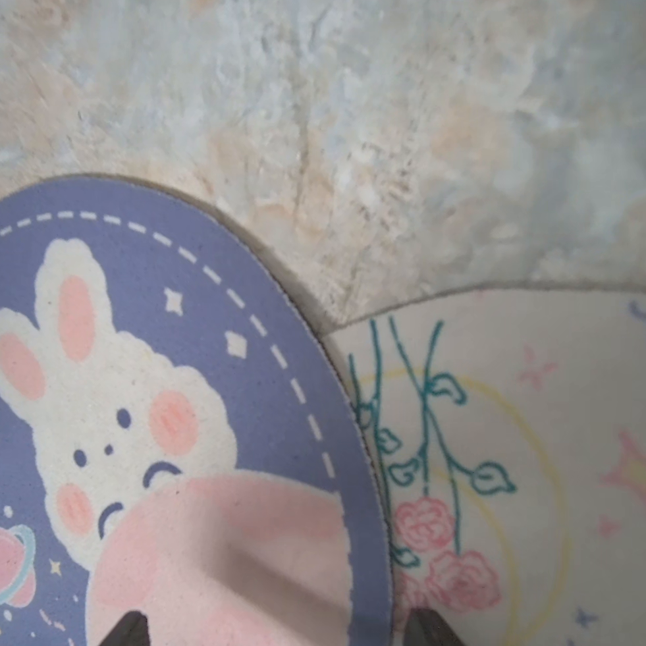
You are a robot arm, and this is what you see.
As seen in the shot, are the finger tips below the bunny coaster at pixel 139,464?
Yep.
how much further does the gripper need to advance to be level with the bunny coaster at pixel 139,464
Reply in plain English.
In the pointing direction, the distance still to close between the jaws and the bunny coaster at pixel 139,464 is 0.037 m.
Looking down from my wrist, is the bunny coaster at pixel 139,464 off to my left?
yep
